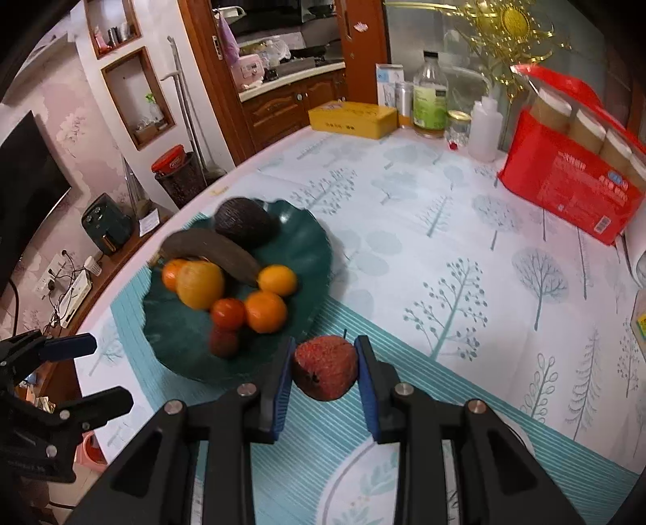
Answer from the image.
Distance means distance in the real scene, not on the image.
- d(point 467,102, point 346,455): 23 inches
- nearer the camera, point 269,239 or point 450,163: Point 269,239
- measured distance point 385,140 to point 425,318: 15 inches
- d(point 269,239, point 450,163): 13 inches
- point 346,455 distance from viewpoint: 6 inches
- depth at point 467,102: 13 inches
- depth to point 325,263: 9 inches
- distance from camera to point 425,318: 8 inches
